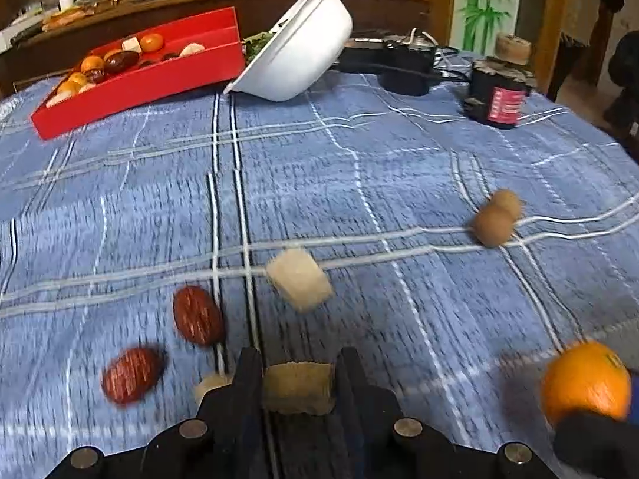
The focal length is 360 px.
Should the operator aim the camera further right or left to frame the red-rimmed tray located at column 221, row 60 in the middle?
left
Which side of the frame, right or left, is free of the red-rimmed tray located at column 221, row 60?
right
